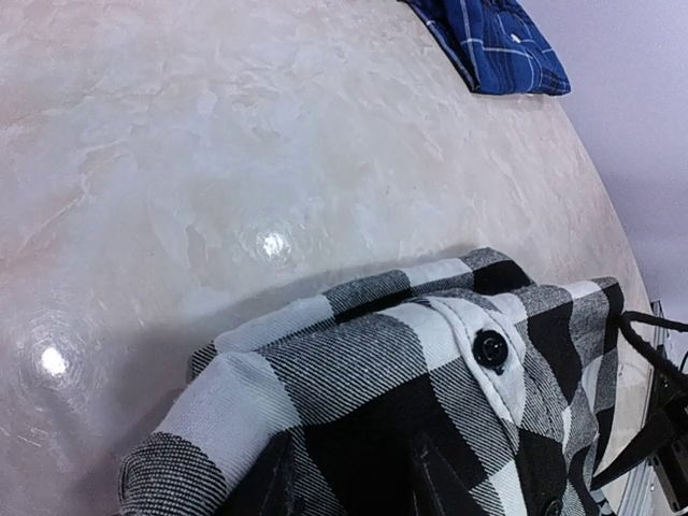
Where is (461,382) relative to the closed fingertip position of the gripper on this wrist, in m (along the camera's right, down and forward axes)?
(0.032, -0.015, 0.008)

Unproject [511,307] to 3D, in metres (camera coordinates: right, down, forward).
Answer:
(0.061, 0.018, 0.131)

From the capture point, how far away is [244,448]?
0.235ft

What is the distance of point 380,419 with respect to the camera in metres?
0.089

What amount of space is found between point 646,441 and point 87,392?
0.270m

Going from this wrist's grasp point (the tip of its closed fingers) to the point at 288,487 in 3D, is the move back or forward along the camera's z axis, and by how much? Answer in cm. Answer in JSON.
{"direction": "back", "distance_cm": 1.9}

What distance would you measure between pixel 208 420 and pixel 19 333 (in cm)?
6.1

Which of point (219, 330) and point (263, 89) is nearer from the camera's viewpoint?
point (219, 330)

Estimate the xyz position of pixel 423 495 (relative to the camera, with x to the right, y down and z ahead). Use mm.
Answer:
(17, 50, 69)

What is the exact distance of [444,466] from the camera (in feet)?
0.238

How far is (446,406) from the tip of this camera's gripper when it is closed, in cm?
2.9

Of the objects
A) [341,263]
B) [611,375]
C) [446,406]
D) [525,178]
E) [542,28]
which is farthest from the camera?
[542,28]

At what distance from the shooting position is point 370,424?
0.289 ft

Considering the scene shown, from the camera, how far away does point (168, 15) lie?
13.4 centimetres

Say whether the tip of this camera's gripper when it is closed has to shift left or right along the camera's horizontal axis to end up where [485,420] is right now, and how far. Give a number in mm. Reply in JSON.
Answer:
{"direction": "right", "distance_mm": 40}

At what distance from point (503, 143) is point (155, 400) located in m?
0.282

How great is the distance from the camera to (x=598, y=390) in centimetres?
16.3

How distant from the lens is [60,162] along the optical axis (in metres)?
0.095

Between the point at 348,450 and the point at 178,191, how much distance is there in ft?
0.310

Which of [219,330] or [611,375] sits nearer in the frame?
[219,330]

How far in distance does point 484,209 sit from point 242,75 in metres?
0.155

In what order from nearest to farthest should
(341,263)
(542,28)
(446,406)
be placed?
(446,406), (341,263), (542,28)

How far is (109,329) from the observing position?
0.300ft

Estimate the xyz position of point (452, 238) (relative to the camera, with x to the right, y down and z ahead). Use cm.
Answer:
(5.5, -1.1, 18.9)

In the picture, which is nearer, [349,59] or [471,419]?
[471,419]

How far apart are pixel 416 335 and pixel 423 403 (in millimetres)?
19

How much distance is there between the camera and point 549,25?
1.504ft
